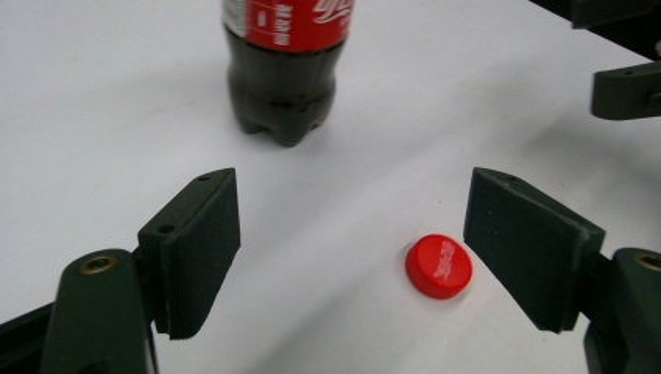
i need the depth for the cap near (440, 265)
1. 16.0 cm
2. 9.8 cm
1
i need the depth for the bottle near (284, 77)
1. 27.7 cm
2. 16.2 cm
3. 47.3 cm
2
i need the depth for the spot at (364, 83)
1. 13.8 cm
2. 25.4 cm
2
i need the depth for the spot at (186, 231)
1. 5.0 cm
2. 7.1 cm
2
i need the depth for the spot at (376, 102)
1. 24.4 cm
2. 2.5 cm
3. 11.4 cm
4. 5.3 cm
1
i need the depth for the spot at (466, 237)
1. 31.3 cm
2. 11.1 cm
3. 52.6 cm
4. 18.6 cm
2
